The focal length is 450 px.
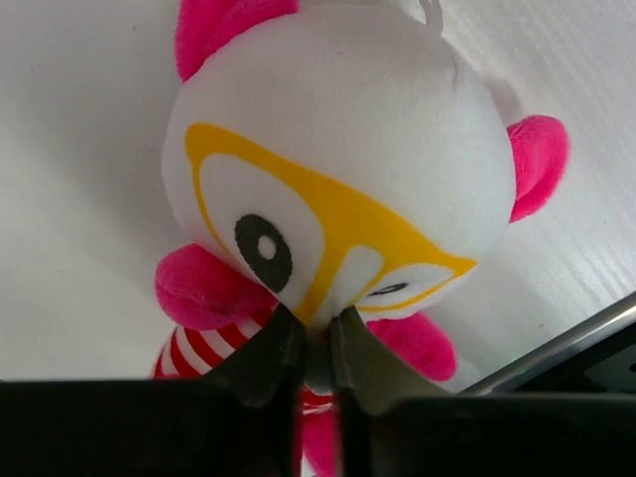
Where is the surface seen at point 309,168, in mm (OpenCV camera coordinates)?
(-2, -15, 98)

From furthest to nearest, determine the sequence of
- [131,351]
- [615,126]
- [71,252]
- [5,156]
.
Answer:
[131,351] > [71,252] > [5,156] > [615,126]

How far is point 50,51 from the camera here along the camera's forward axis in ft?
0.572

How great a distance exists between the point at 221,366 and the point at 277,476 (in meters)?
0.023

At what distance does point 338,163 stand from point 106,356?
0.213m

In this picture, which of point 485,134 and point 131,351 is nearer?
point 485,134

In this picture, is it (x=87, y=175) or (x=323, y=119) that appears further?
(x=87, y=175)

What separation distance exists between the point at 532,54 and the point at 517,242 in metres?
0.079

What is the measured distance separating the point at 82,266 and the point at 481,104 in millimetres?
198

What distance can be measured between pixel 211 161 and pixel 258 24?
0.037 metres

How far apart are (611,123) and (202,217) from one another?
0.527 feet

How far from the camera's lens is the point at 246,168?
0.337 feet

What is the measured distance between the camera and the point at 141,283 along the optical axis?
0.738 ft

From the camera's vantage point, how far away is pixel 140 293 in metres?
0.228

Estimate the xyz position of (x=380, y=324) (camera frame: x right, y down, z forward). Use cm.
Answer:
(2.2, 3.0, 15.9)

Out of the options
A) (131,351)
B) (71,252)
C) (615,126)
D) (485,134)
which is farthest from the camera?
(131,351)

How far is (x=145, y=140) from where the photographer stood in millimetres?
189

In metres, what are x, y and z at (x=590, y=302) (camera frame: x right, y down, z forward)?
(0.130, 0.031, 0.215)

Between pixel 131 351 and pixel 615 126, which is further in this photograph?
pixel 131 351

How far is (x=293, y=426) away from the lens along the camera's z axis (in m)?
0.103

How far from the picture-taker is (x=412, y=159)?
0.331 feet

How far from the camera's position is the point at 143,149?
192 millimetres

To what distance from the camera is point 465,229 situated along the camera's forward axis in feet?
0.370
